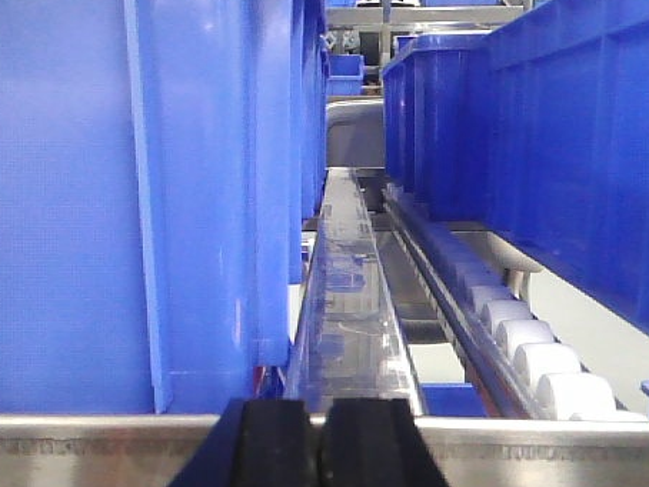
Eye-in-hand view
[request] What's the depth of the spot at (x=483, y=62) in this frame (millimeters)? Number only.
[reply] 619
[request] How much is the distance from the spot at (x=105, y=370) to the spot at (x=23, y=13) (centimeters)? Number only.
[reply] 10.7
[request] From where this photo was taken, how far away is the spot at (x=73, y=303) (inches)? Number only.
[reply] 8.5
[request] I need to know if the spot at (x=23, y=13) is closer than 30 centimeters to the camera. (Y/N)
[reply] Y
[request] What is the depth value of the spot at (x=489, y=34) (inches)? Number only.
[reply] 23.6
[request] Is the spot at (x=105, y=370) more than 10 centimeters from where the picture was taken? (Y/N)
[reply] Y
